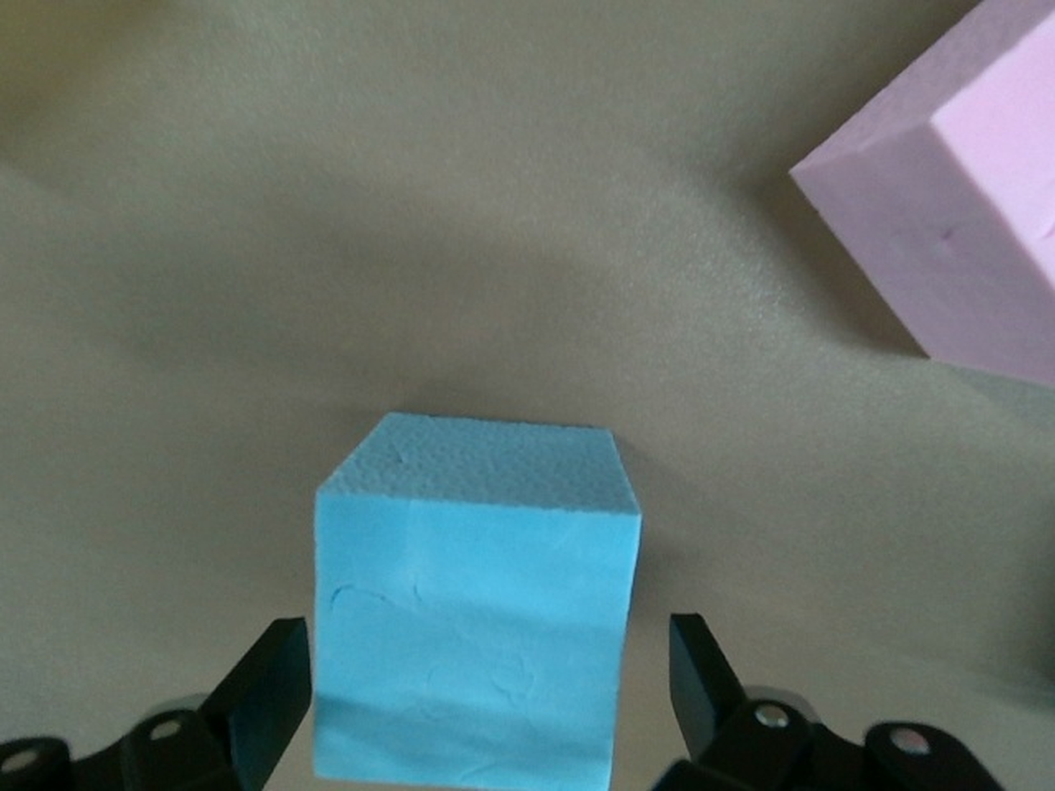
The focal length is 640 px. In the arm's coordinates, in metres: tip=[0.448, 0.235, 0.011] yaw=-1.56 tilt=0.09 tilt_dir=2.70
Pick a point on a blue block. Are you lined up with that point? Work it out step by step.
Blue block: pixel (475, 602)
Where the gripper would land: (489, 630)
Error right in the picture ≈ 0.002 m
Error up in the picture ≈ 0.032 m
Picture right, in the arm's axes = (cos(yaw), sin(yaw)) = (cos(-1.56), sin(-1.56)) = (0.011, -1.000)
Picture up, in the arm's axes = (-sin(yaw), cos(yaw)) = (1.000, 0.011)
Move = error right * picture right + error up * picture up = 0.002 * (0.011, -1.000) + 0.032 * (1.000, 0.011) = (0.032, -0.002) m
Target = tip + move = (0.448, 0.235) + (0.032, -0.002) = (0.480, 0.233) m
Length of the move = sqrt(0.032^2 + (-0.002)^2) = 0.032 m
Lined up (within 0.02 m)? 0.032 >= 0.02, so no
